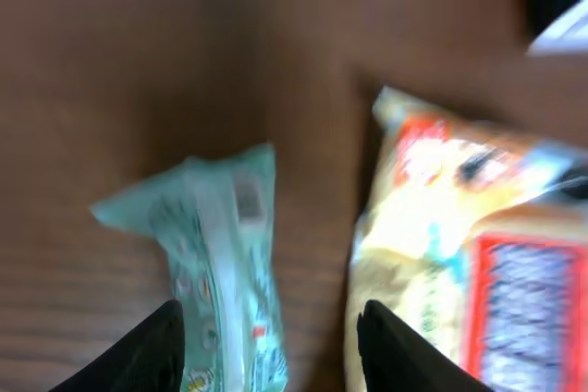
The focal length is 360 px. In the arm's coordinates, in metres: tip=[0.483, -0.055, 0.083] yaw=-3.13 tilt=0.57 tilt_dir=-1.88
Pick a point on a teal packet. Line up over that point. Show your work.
Teal packet: at (229, 261)
Going straight down, the gripper lands at: (242, 290)
Error right in the image ≈ -0.006 m
Error up in the image ≈ 0.012 m
Image right, in the arm's axes = (cos(yaw), sin(yaw)) = (cos(-3.13), sin(-3.13)) = (-1.000, -0.012)
Image up, in the arm's axes = (-sin(yaw), cos(yaw)) = (0.012, -1.000)
Move = error right × image right + error up × image up = -0.006 × (-1.000, -0.012) + 0.012 × (0.012, -1.000) = (0.006, -0.012) m
Goal = tip + move = (0.483, -0.055) + (0.006, -0.012) = (0.489, -0.067) m
Distance to move = √(0.006² + (-0.012)²) = 0.013 m
Lined up before moving (within 0.02 m)? 0.013 < 0.02, so yes
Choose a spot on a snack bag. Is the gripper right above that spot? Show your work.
Snack bag: at (474, 250)
Going straight down, the gripper lands at: (242, 290)
Error right in the image ≈ 0.104 m
Error up in the image ≈ 0.015 m
Image right, in the arm's axes = (cos(yaw), sin(yaw)) = (cos(-3.13), sin(-3.13)) = (-1.000, -0.012)
Image up, in the arm's axes = (-sin(yaw), cos(yaw)) = (0.012, -1.000)
Move = error right × image right + error up × image up = 0.104 × (-1.000, -0.012) + 0.015 × (0.012, -1.000) = (-0.104, -0.016) m
Goal = tip + move = (0.483, -0.055) + (-0.104, -0.016) = (0.379, -0.071) m
Distance to move = √((-0.104)² + (-0.016)²) = 0.105 m
Lined up (within 0.02 m)? 0.105 ≥ 0.02, so no
